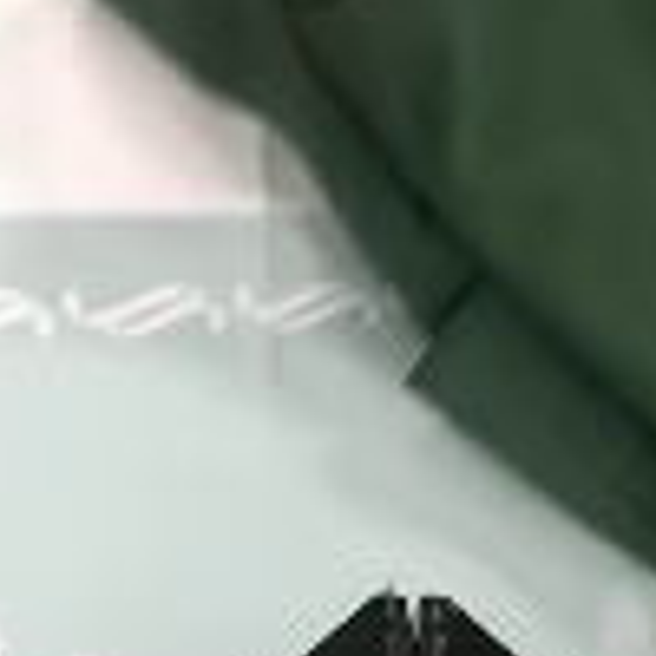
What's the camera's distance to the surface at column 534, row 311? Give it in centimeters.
Measured from the camera, the surface at column 534, row 311 is 33.6 centimeters away.

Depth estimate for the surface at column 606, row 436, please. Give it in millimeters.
From the viewpoint of this photo, the surface at column 606, row 436 is 354 millimeters away.

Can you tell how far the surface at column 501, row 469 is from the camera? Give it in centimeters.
The depth of the surface at column 501, row 469 is 34.8 centimeters.

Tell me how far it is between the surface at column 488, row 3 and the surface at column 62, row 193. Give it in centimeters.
The surface at column 488, row 3 and the surface at column 62, row 193 sit about 9.3 centimeters from each other.

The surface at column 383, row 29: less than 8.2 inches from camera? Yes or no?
no

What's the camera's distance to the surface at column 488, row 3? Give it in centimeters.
The depth of the surface at column 488, row 3 is 31.9 centimeters.

